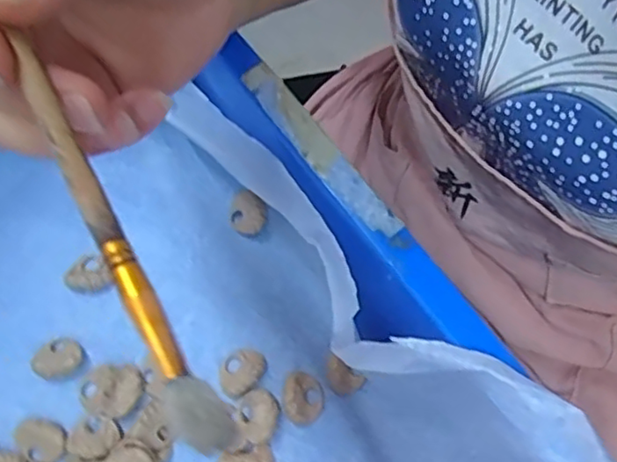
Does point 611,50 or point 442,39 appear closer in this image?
point 611,50

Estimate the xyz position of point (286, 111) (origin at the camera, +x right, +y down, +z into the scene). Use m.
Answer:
(-0.009, -0.050, 0.261)

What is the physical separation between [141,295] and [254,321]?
0.583ft

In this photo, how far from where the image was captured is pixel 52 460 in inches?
11.05

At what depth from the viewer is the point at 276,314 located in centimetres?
30.6

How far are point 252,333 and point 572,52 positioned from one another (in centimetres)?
18.6

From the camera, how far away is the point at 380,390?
0.285 meters

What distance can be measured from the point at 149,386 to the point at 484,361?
157mm

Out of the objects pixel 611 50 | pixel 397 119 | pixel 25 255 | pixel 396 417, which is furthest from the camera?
pixel 397 119

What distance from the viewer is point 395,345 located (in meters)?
0.228

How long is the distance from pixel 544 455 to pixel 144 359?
180 mm

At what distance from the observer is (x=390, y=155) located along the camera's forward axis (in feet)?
1.370

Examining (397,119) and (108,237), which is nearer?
(108,237)

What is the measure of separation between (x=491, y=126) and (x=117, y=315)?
19.6cm

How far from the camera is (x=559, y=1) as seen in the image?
20.2cm

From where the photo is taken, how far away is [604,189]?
0.688ft

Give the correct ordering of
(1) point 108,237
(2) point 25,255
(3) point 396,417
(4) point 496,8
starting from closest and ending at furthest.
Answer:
1. (1) point 108,237
2. (4) point 496,8
3. (3) point 396,417
4. (2) point 25,255

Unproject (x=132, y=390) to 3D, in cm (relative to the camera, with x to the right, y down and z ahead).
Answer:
(-8.1, 7.3, 28.6)

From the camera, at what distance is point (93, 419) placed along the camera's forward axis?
0.283m

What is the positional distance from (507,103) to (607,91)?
36mm

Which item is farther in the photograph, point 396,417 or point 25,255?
point 25,255

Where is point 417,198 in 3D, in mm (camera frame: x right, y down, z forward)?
(72, -21, 408)

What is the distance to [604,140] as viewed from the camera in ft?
0.659
